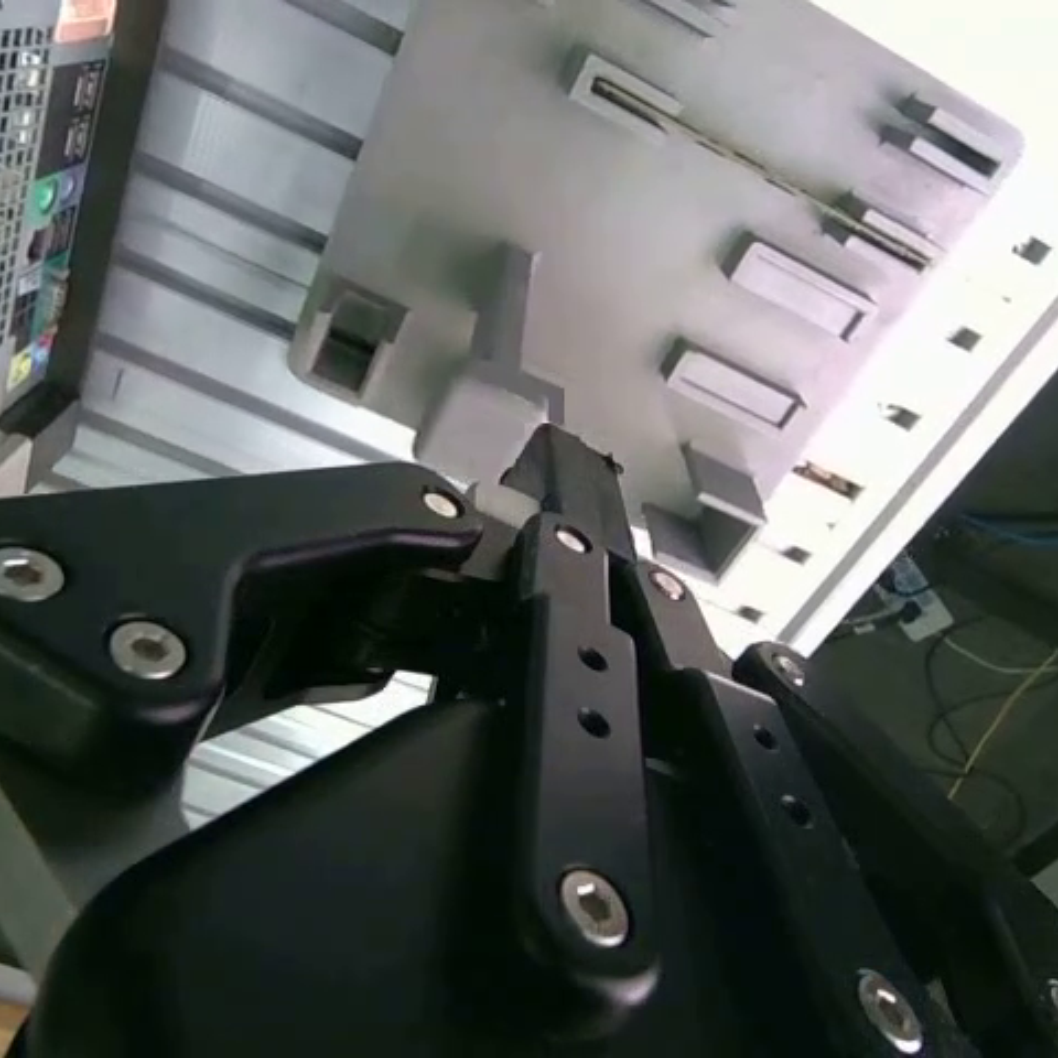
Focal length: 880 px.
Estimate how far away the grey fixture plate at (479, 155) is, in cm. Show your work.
True span ≈ 21.5 cm
Edges: (373, 131), (896, 316)
Apparent span = sqrt((896 - 373)^2 + (316 - 131)^2) = 555 px
Distance = focal length * true span / apparent span = 880 * 21.5 / 555 = 34.1 cm
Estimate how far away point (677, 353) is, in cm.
34.9
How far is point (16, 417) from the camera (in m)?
0.337
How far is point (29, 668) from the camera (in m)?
0.067
